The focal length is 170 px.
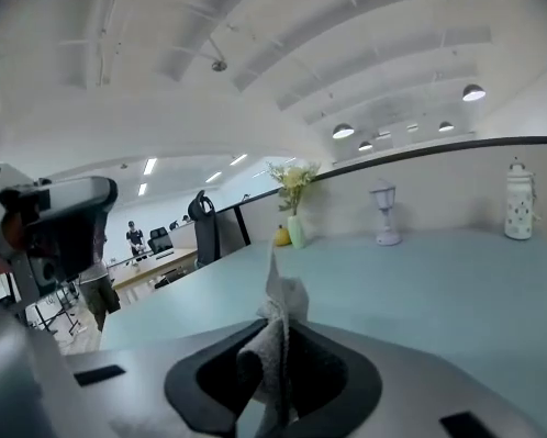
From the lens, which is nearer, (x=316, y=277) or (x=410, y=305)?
(x=410, y=305)

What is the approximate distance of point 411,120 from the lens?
405.6cm

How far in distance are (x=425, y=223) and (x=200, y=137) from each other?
3.228 meters

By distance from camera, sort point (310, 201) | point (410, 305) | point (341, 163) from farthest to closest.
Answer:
point (341, 163)
point (310, 201)
point (410, 305)

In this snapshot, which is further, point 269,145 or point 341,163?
point 341,163

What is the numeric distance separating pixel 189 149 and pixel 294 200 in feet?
8.844

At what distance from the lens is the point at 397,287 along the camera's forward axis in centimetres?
23.9

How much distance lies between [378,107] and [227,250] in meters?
5.909

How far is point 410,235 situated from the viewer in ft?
1.387

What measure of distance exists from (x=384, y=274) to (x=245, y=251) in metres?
0.624

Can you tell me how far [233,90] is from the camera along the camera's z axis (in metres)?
3.079

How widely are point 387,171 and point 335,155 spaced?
6224mm

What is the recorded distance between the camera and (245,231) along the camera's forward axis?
1014 mm

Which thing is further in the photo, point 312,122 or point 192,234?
point 312,122

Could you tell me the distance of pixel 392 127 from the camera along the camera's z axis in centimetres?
446.0

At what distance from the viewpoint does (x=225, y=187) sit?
6.678 meters

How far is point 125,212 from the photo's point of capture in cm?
433.9

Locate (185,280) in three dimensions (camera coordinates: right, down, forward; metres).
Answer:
(-0.357, 0.240, 0.592)

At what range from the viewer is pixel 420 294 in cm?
19.7

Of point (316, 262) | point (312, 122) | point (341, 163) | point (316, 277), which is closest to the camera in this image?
point (316, 277)

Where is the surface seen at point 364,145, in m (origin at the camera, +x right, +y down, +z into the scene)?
(3.184, -2.680, 5.244)

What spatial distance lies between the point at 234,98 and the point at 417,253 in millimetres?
4068

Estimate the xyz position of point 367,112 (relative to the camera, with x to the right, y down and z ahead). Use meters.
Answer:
(2.901, -3.427, 4.368)
